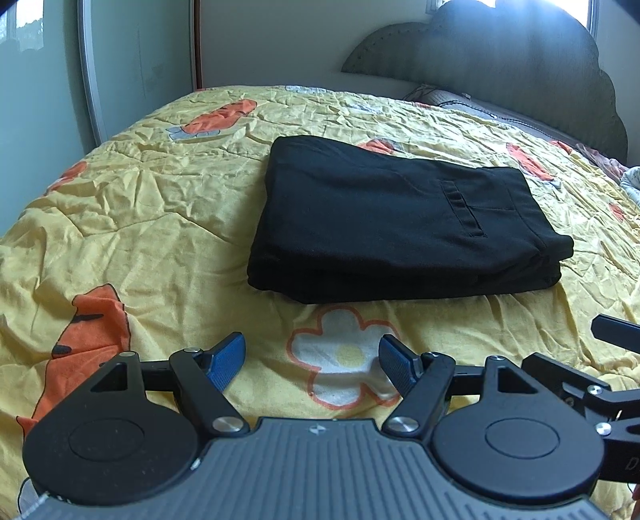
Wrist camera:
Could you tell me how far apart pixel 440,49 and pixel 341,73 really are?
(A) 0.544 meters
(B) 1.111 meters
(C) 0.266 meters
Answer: A
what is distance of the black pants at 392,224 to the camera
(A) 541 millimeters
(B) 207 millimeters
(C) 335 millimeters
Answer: B
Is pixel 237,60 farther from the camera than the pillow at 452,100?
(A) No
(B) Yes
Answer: B
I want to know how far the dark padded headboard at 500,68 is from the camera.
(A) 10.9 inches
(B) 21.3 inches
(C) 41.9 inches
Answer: C
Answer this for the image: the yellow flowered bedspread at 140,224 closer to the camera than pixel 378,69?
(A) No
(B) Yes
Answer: B
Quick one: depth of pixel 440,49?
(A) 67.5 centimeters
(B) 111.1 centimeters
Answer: B
